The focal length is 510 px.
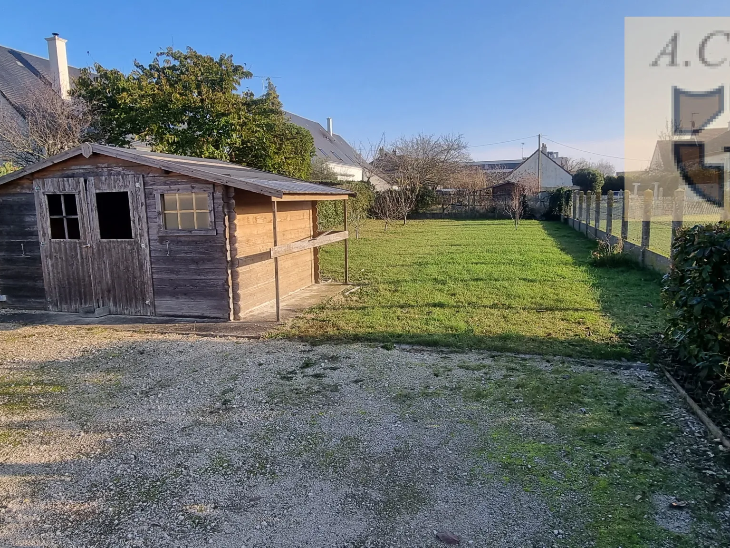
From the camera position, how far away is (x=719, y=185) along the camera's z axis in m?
11.4

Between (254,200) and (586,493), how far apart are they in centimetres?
609

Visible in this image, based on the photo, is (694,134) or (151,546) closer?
(151,546)

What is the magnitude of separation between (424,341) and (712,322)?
286cm

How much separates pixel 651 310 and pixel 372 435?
5.41m

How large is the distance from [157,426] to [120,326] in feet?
12.1

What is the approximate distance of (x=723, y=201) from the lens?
773cm

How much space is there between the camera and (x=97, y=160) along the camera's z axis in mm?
7333

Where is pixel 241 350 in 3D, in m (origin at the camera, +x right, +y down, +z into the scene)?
(-1.45, 0.90, 5.99)

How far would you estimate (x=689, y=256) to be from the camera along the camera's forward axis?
462 cm

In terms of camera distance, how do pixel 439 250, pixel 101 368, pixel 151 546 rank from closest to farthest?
1. pixel 151 546
2. pixel 101 368
3. pixel 439 250

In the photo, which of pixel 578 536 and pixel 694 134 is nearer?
pixel 578 536

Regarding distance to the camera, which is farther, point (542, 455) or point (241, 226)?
point (241, 226)

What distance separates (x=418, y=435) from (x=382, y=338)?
2572 mm

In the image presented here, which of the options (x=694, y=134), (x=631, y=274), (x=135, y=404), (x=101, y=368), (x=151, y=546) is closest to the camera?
(x=151, y=546)

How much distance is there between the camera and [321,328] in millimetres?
6871

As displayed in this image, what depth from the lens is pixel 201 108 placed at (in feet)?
54.0

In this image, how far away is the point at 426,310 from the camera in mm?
7706

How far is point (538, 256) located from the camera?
13375 millimetres

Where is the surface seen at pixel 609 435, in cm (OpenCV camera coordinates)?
(176, 116, 370)

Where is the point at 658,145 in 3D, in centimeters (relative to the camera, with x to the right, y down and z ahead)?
(1947, -853, 3413)

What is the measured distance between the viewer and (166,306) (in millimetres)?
7550

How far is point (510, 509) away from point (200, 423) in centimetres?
243
